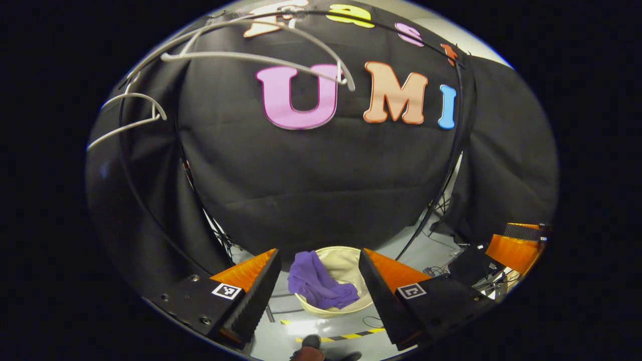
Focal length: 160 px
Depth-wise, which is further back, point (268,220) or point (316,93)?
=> point (268,220)
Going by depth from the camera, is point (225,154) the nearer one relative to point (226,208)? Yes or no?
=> Yes
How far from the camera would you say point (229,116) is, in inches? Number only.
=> 17.9
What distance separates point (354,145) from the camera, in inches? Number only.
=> 23.4
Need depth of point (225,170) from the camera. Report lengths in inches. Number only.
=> 20.7
